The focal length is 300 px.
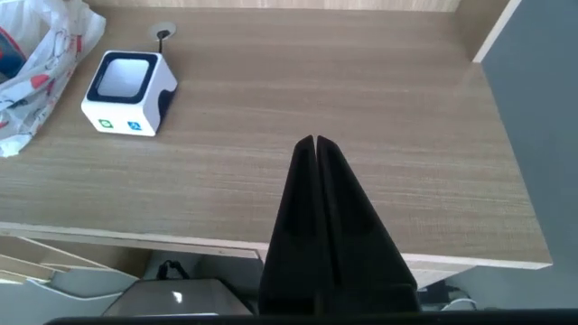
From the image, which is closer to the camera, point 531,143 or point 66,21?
point 66,21

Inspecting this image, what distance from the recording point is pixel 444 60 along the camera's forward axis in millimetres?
526

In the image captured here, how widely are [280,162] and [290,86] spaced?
0.149 meters

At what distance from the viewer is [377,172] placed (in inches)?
16.25

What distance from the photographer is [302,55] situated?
21.15 inches

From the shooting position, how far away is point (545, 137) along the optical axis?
1326mm

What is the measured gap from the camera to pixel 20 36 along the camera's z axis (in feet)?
1.764

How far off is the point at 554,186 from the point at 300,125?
1.313 meters

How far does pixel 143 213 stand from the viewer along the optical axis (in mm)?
386

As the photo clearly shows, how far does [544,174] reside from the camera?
123.2 centimetres

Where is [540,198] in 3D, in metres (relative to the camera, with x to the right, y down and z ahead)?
(0.999, 0.162, 1.180)

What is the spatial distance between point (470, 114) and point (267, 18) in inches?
16.33

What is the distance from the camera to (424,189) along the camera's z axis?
0.399 meters

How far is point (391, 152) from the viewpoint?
1.408 feet

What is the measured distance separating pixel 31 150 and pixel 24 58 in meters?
0.187

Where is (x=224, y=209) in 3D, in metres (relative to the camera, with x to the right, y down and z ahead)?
(-0.088, 0.068, 0.387)

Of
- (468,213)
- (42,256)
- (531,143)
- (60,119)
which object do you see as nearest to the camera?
(468,213)

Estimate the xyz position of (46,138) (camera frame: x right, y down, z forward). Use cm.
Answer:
(-38.0, -3.0, 44.9)

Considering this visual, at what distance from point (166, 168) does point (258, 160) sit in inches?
5.22

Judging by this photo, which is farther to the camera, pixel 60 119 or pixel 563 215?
pixel 563 215

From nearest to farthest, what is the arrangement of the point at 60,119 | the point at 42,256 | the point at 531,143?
the point at 60,119 < the point at 42,256 < the point at 531,143

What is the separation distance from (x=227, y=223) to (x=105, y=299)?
0.925 m
